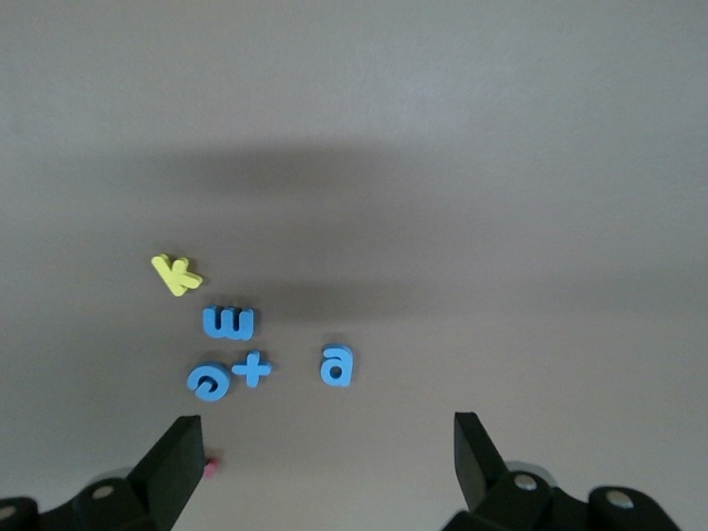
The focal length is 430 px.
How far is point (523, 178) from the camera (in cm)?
28.9
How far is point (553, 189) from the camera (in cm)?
29.1
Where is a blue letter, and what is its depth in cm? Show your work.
Pixel: (335, 371)
Edge pixels: (322, 365), (352, 365)
Span in the image = 352 - 322 = 30 px
Physical span ≈ 2.3 cm
Distance = focal length × physical span / span in the image = 430 × 2.3 / 30 = 33.0 cm
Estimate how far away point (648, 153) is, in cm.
28.3
